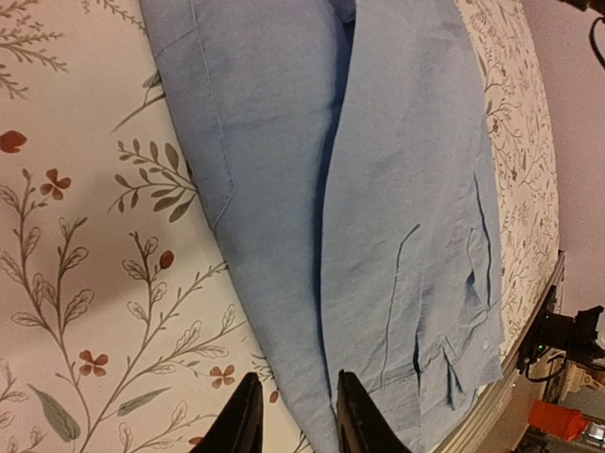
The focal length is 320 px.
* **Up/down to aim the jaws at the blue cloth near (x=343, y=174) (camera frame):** up
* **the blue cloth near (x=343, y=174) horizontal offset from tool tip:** 22 mm to the right
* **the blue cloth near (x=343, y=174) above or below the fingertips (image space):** above
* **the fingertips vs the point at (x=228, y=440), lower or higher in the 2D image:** higher
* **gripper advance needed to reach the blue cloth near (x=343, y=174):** 95 mm
